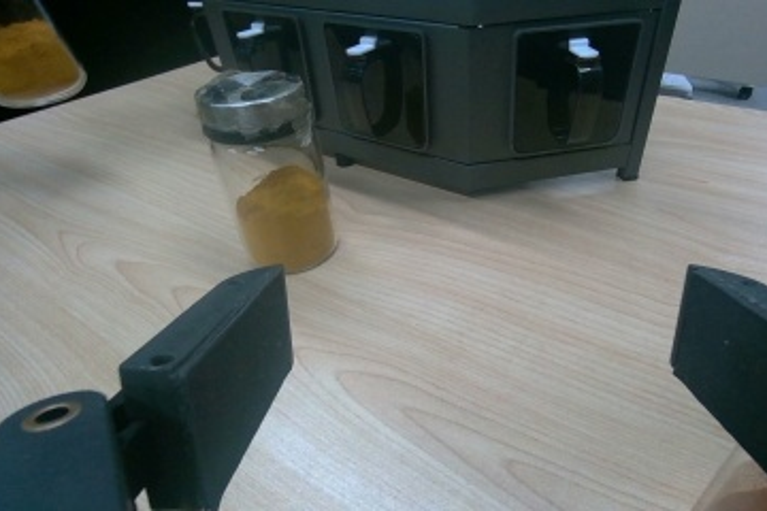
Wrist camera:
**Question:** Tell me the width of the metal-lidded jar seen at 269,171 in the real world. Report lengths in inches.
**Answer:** Probably around 2.1 in.

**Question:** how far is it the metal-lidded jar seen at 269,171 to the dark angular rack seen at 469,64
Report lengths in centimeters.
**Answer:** I get 13.6 cm.

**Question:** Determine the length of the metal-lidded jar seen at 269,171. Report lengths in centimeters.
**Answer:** Maybe 11.8 cm.

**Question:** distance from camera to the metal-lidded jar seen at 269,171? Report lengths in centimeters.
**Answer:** It's 24.8 cm away.

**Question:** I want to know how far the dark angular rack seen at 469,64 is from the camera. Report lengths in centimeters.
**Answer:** I'd estimate 28.4 cm.

